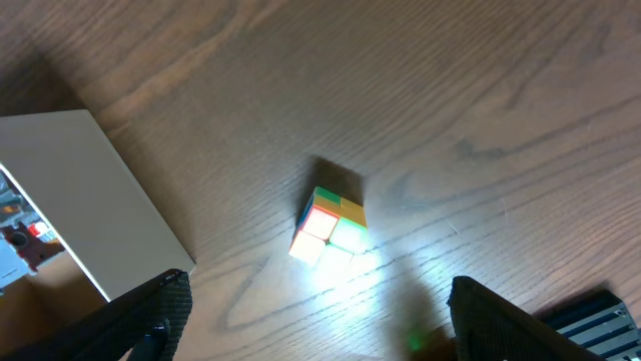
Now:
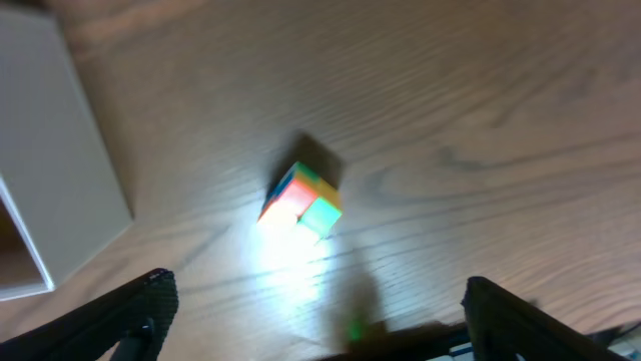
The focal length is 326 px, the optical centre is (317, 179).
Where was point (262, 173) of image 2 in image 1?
[288, 204]
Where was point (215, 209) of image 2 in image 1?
[252, 244]
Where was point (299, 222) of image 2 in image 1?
[328, 244]
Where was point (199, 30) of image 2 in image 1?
[204, 86]
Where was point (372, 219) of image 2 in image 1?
[403, 226]
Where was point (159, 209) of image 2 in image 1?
[203, 253]
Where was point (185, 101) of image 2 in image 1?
[205, 152]
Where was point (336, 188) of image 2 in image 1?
[359, 203]
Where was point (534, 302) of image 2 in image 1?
[606, 283]
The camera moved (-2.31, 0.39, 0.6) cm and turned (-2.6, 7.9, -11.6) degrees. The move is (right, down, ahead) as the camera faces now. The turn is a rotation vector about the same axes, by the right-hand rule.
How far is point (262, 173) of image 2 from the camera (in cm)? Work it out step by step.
Same point in image 1: (288, 204)
Lens distortion: small
Without the rotation = (288, 204) rotated by (2.6, -7.9, 11.6) degrees = (239, 179)
Disparity in x = 239 - 262 = -23 px
Pixels from centre = 239 - 317 = -78 px
Depth = (focal length * move right - pixels from centre * move ahead) / disparity = (326 * (-2.31) - (-78) * 0.6) / (-23) = (-753.06 - (-46.8)) / (-23) = -706.26 / (-23) = 30.7 cm
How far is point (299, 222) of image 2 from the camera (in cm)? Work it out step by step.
Same point in image 1: (328, 244)
Lens distortion: small
Without the rotation = (328, 244) rotated by (2.6, -7.9, 11.6) degrees = (271, 226)
Disparity in x = 271 - 299 = -28 px
Pixels from centre = 271 - 317 = -46 px
Depth = (focal length * move right - pixels from centre * move ahead) / disparity = (326 * (-2.31) - (-46) * 0.6) / (-28) = (-753.06 - (-27.6)) / (-28) = -725.46 / (-28) = 25.9 cm
